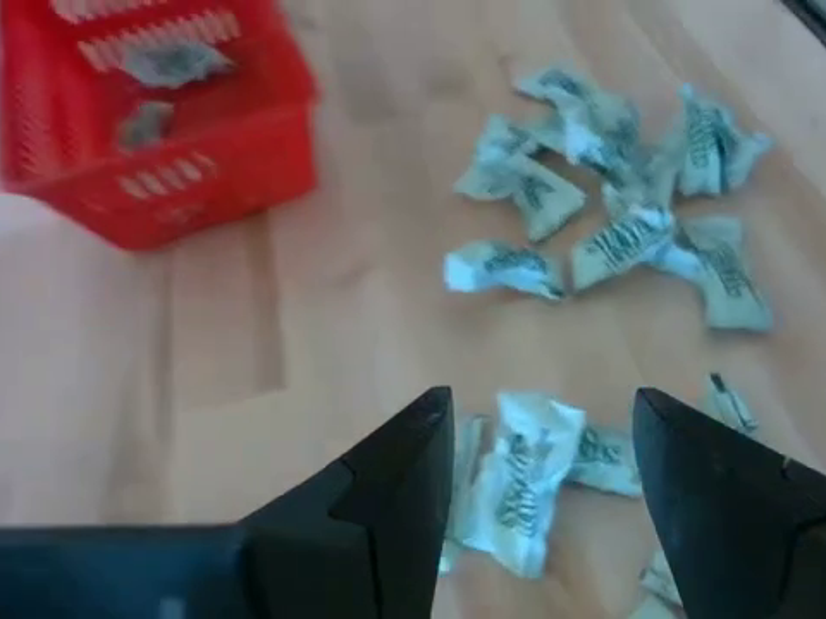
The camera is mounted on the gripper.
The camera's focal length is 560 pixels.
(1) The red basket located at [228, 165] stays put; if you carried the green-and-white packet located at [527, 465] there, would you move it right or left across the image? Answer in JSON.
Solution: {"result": "left"}
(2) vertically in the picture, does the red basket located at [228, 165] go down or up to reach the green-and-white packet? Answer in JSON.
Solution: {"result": "down"}
